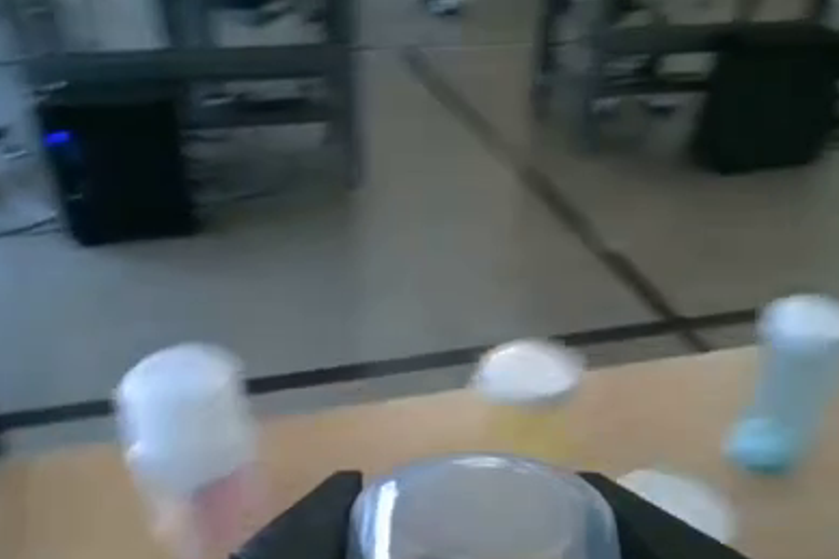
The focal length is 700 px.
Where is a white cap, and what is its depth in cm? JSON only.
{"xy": [531, 370], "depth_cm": 20.0}
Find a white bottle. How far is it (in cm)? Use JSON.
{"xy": [186, 424], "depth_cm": 18.7}
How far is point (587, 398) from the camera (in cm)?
29.1
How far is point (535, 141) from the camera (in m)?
3.358
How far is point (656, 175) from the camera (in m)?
3.053
